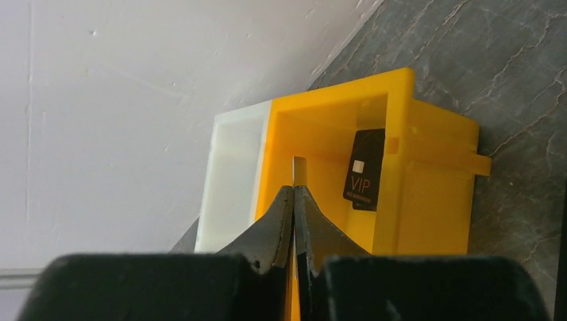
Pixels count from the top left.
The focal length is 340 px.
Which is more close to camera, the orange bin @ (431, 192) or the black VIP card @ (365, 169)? The orange bin.
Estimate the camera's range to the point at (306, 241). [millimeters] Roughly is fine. Approx. 86 millimeters.
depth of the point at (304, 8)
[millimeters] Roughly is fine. Approx. 281 millimeters.
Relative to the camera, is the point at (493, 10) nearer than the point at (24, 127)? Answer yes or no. Yes.
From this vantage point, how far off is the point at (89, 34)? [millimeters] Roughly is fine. Approx. 274 millimeters.
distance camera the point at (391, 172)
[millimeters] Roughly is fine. Approx. 145 millimeters.
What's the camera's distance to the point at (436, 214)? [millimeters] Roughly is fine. Approx. 164 millimeters.
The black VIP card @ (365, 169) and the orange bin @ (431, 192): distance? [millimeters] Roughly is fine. Approx. 91 millimeters.
